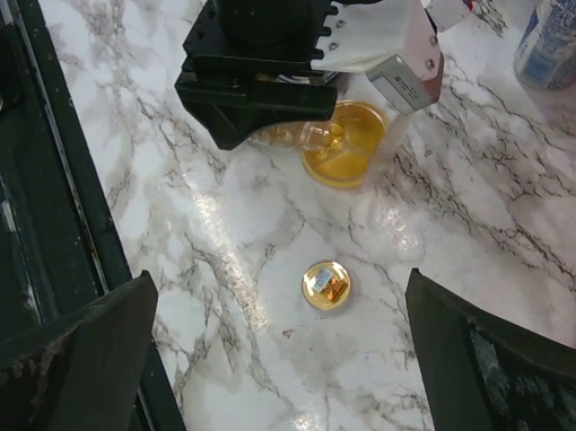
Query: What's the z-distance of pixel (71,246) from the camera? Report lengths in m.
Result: About 0.419 m.
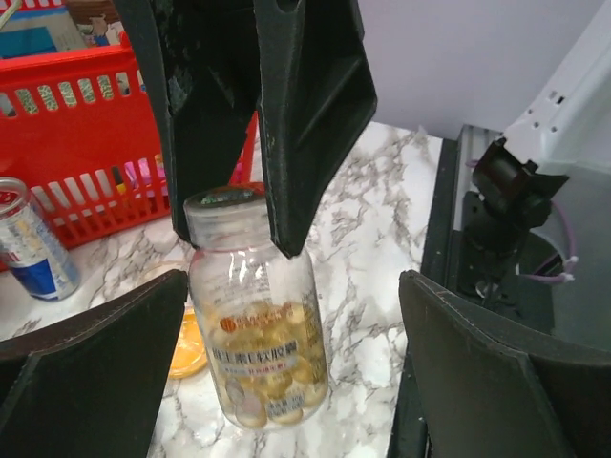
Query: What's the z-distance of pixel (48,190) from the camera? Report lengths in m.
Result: About 0.378 m.
